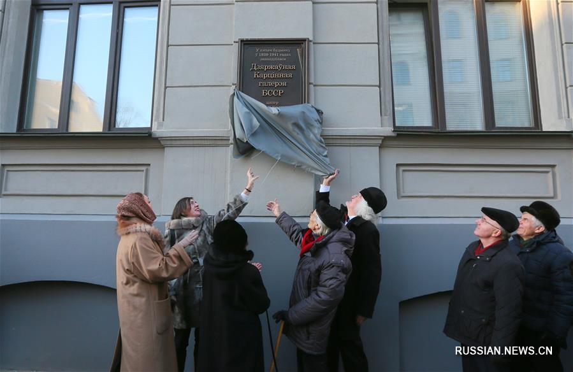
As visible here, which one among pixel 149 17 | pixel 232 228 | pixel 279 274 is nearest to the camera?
pixel 232 228

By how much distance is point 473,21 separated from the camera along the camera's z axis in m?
4.82

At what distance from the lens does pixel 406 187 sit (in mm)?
4250

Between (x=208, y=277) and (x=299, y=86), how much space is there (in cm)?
241

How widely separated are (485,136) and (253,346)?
3.35m

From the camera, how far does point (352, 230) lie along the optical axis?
3369mm

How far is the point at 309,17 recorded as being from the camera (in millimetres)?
4332

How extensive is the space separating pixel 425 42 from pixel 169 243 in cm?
394

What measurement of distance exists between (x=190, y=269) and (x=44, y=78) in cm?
354

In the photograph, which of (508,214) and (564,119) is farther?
(564,119)

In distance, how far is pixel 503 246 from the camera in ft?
9.00

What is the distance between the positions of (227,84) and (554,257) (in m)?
3.60

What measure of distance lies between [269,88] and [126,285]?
255 centimetres

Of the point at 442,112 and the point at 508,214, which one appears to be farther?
the point at 442,112

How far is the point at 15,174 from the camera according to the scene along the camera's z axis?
4.45 m

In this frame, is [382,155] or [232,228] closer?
[232,228]

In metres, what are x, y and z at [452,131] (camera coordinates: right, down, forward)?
(1.86, -0.61, 4.24)

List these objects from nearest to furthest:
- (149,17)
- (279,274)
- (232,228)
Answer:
1. (232,228)
2. (279,274)
3. (149,17)

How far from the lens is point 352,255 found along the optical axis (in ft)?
11.0

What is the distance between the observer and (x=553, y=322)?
10.1 feet

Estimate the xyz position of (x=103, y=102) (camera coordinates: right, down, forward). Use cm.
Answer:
(-232, -106, 479)

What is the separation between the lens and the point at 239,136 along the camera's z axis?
13.0 ft

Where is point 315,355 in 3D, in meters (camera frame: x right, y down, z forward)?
(0.22, 1.33, 2.97)
